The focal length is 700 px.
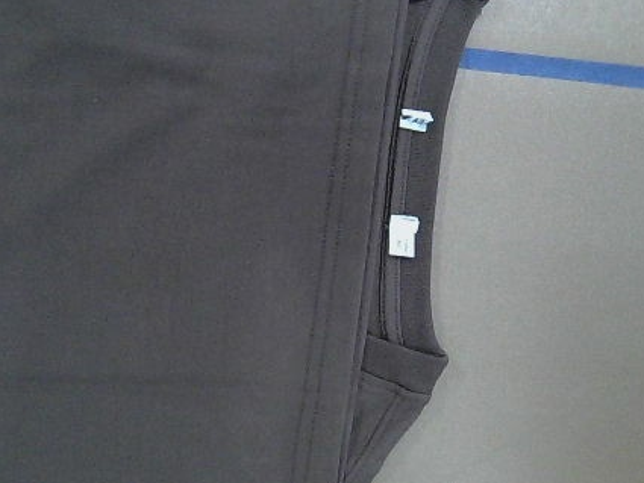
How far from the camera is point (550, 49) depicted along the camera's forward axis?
33.6 centimetres

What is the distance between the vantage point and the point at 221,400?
31.7 cm

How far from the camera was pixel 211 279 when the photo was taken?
0.321 metres

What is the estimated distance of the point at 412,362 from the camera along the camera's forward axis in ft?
1.042

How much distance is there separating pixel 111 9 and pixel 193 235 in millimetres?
110

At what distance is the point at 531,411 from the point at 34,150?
0.259 meters

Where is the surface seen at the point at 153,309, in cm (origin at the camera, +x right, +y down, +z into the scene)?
(-7.8, 3.1, 31.9)

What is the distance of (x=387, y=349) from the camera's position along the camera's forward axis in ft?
1.046

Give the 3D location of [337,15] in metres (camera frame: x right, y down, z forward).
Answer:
(0.007, -0.103, 0.329)

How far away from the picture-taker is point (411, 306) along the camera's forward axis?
0.323m

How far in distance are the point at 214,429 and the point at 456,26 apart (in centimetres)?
21.7

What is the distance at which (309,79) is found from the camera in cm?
32.4

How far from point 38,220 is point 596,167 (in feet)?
0.849

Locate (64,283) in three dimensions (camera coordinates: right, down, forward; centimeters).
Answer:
(-11.9, 2.0, 31.9)

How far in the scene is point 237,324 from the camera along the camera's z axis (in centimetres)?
32.0

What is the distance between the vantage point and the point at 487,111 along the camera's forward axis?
1.092 feet

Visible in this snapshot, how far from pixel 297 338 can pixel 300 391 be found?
0.080 ft

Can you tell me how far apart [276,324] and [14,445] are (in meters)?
0.133
